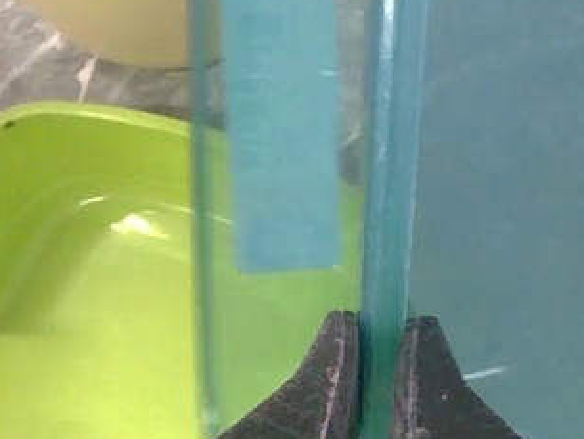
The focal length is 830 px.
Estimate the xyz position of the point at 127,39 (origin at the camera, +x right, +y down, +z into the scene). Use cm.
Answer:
(-9.8, -11.0, 53.2)

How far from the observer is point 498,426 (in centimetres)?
8.9

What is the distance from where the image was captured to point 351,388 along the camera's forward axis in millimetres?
104

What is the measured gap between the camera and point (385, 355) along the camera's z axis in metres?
0.117

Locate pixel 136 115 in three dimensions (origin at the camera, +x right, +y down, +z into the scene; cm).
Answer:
(-8.3, -5.7, 47.8)

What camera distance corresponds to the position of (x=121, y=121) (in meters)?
0.480

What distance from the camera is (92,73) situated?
0.597 m

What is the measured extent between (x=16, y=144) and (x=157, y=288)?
11.5 cm

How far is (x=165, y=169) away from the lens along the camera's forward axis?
508 mm

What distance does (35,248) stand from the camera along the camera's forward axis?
1.824 feet

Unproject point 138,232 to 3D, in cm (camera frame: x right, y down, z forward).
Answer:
(-9.4, 0.9, 54.4)

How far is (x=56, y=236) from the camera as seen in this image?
0.560m

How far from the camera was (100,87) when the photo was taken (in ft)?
1.943
